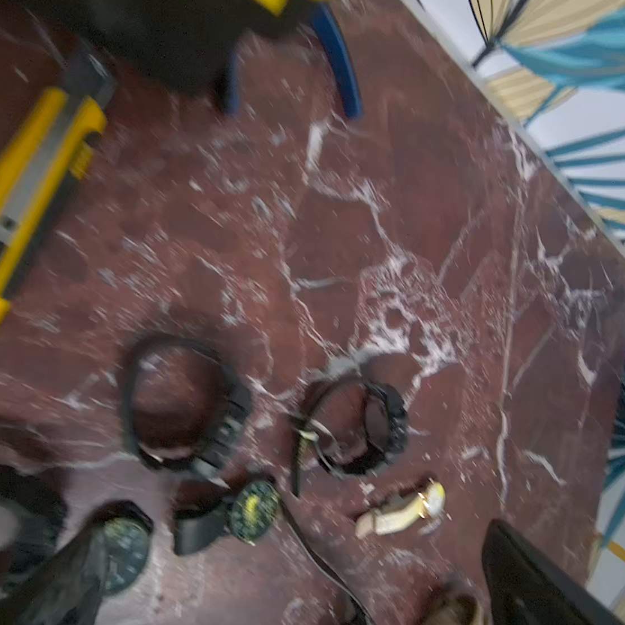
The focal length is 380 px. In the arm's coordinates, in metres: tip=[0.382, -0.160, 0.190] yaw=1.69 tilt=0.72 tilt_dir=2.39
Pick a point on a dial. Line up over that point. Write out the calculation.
Dial: at (256, 505)
Where the gripper would land: (141, 404)
Offset right in the picture: about 0.072 m
Offset up in the picture: about -0.073 m
Picture right, in the arm's axes = (cos(yaw), sin(yaw)) = (cos(1.69), sin(1.69)) = (-0.119, 0.993)
Picture up, in the arm's axes = (-sin(yaw), cos(yaw)) = (-0.993, -0.119)
Move = offset right * picture right + offset up * picture up = 0.072 * (-0.119, 0.993) + (-0.073) * (-0.993, -0.119) = (0.064, 0.080) m
New position = tip + move = (0.382, -0.160) + (0.064, 0.080) = (0.446, -0.080) m
Length of the move = sqrt(0.064^2 + 0.080^2) = 0.102 m
Lined up before the move (within 0.02 m)? 0.102 >= 0.02, so no
